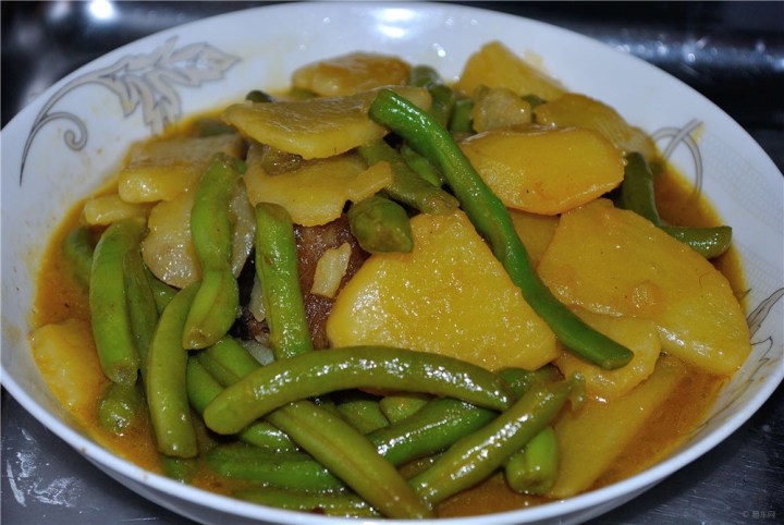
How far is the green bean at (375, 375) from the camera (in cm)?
41.1
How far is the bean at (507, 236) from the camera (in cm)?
44.3
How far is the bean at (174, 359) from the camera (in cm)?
42.4
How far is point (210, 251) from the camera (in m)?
0.432
